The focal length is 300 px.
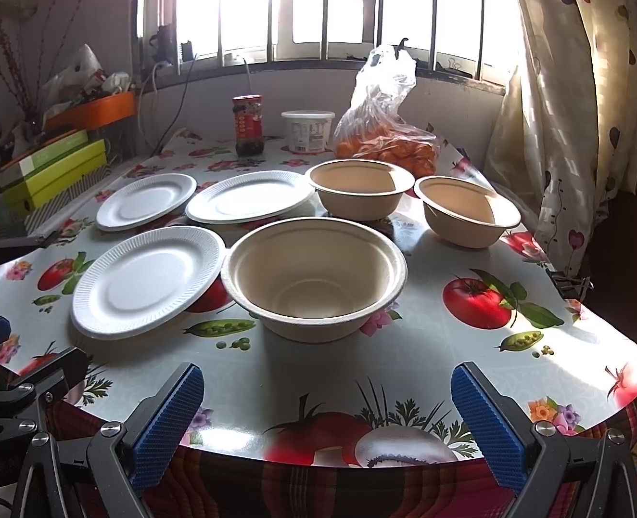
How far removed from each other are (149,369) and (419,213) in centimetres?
35.9

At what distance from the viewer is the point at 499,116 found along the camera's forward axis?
0.623 metres

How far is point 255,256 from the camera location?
23.9 cm

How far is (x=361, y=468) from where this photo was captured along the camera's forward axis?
12.3 cm

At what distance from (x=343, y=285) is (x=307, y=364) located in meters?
0.083

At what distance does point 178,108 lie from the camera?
0.711 m

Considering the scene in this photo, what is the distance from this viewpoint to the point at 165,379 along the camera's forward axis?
17.4 centimetres

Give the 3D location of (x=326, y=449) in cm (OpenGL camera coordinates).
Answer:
(0.4, -10.2, -13.6)

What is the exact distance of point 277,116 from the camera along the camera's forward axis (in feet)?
2.396

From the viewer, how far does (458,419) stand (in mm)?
148

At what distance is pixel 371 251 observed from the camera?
0.240 meters

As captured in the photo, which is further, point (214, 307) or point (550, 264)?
point (550, 264)

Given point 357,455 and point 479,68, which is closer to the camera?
point 357,455

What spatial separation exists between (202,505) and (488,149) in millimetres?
913

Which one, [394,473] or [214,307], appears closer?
[394,473]

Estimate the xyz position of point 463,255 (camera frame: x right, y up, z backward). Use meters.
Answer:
(0.160, 0.006, -0.300)

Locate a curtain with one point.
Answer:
[562, 97]

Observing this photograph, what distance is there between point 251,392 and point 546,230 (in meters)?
0.639
